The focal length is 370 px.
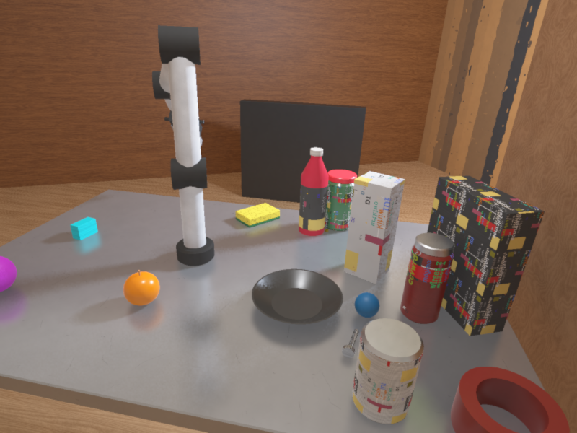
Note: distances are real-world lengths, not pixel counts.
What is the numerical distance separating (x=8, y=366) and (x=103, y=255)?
30.9 centimetres

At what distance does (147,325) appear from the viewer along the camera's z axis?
23.78 inches

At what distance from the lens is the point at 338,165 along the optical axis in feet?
8.817

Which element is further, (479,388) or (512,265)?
(512,265)

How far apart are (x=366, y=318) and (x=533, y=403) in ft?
0.840

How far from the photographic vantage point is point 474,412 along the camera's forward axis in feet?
1.391

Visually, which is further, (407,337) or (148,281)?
(148,281)

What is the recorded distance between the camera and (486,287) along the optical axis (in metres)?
0.570

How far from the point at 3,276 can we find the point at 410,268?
70.5cm

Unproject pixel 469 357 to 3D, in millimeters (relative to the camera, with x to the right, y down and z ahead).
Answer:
(278, 217, 566)

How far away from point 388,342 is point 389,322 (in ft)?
0.122

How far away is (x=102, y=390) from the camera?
48.9 cm

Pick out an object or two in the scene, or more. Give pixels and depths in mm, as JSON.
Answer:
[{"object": "block", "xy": [84, 228], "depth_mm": 858}, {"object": "ball", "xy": [366, 304], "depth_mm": 620}, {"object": "jar", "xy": [427, 277], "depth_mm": 589}, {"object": "box", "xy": [482, 250], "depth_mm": 568}]

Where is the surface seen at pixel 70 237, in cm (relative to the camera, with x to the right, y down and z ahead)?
(-51.3, 5.0, 86.6)

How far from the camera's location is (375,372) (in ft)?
1.409

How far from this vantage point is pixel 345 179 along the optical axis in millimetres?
890

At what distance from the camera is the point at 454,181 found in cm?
64.3

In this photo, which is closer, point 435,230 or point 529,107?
point 435,230
